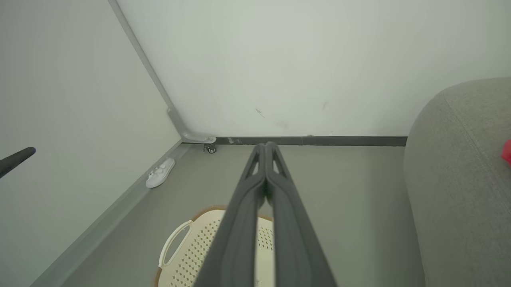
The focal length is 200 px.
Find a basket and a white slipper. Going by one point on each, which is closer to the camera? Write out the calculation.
Basket: pixel (178, 272), depth ≈ 44.2 cm
White slipper: pixel (158, 174), depth ≈ 87.2 cm
Compare the depths: 44.2 < 87.2
Answer: basket
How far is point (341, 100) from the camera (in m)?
0.644
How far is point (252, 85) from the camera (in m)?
0.719
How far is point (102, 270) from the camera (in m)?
0.594
